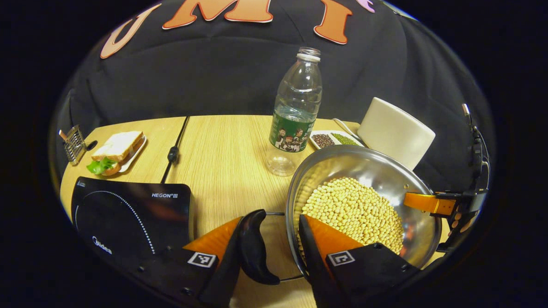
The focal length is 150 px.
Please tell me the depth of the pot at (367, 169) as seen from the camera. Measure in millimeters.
207 mm.
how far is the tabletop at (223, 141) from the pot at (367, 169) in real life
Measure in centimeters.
28.1 cm.
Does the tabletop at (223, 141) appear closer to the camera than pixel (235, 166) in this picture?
No.
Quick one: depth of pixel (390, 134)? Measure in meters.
0.255 m.
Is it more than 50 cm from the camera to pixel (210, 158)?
No.
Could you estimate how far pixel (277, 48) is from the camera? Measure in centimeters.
32.2 cm.
